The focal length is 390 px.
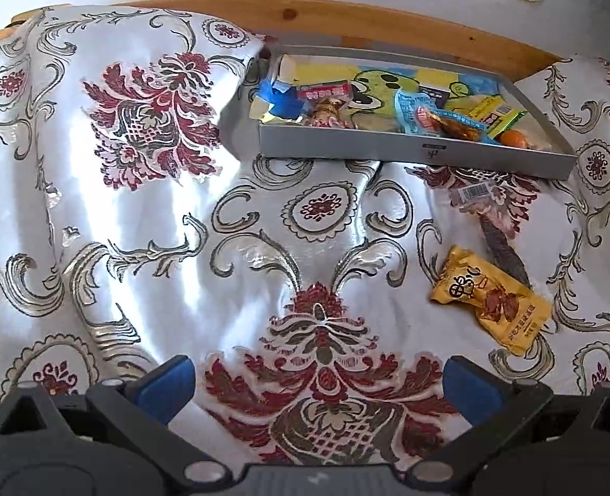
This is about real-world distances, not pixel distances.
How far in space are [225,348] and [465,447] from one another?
0.196 metres

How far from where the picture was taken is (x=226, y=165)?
366 millimetres

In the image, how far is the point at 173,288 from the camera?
25.7cm

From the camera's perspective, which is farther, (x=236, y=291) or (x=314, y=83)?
(x=314, y=83)

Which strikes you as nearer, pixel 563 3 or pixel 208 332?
pixel 208 332

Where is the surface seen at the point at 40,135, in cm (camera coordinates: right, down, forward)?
(-21.5, -9.3, 25.3)

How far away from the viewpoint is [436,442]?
0.184 m

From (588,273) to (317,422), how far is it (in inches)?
12.11

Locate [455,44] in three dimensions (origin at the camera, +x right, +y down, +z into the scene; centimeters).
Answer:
(23.3, -32.3, 51.8)

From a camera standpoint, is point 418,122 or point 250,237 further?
point 418,122

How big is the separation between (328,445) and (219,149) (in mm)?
283

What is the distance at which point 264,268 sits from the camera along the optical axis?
0.291 metres

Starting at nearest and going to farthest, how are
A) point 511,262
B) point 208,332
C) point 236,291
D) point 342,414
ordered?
point 342,414 → point 208,332 → point 236,291 → point 511,262

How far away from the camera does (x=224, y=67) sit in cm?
40.2

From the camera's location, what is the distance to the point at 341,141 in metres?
0.357

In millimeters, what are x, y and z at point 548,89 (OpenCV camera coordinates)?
(351, -237, 451)

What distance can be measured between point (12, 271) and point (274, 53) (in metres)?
0.432

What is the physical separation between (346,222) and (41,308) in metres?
0.234

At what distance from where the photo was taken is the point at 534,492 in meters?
0.045

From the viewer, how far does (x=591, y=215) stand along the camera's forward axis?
0.354 metres

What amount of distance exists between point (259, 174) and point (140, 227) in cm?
13.7

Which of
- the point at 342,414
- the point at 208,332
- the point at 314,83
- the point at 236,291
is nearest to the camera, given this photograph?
the point at 342,414

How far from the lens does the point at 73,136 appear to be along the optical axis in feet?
0.878
